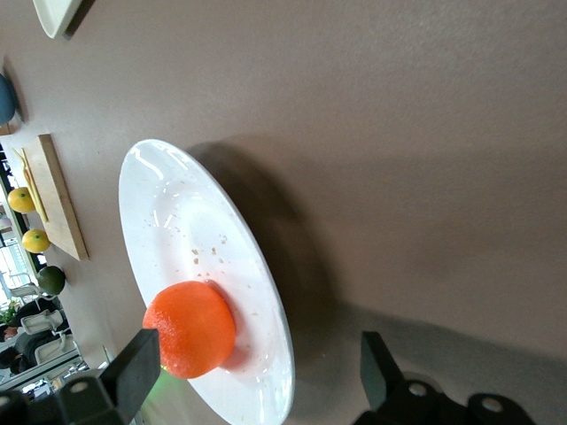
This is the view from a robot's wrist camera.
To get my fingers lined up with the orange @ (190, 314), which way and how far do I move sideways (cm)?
left 5.8
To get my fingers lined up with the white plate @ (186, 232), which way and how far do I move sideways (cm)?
left 7.2
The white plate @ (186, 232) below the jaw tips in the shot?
nope
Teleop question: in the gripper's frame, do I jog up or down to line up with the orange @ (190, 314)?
down
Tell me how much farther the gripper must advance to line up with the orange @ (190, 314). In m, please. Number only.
0.082
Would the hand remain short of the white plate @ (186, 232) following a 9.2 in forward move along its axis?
nope
